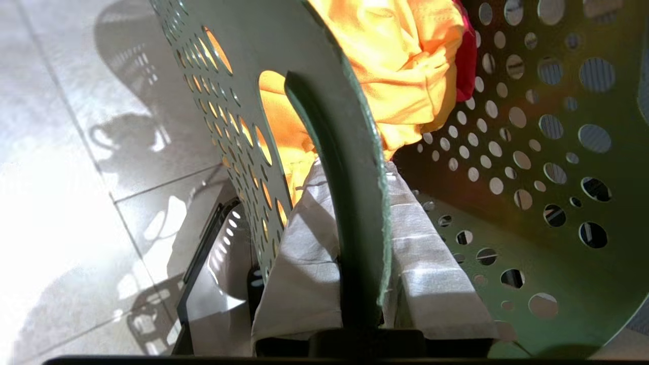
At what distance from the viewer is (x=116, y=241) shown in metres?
0.616

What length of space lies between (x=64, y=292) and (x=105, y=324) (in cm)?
9.5

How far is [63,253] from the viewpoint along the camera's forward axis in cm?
58.2

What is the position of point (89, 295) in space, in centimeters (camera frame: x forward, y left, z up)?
(60.2, 43.8, -20.5)

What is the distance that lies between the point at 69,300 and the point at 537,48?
76.6cm

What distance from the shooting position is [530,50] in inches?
7.14

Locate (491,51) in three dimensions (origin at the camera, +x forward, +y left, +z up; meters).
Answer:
(0.197, -0.101, 0.082)

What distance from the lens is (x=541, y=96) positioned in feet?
0.606

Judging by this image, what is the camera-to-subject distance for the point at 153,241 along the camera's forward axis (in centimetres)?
63.8

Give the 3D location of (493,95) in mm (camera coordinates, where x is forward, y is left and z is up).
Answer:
(203, -104, 57)

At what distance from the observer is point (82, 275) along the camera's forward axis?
59.6 centimetres

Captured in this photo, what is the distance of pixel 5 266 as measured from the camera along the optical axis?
549 millimetres

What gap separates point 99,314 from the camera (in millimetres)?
610

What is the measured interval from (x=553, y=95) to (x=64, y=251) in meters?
0.739

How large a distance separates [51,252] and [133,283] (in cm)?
14.5

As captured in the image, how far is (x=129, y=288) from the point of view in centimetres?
62.8
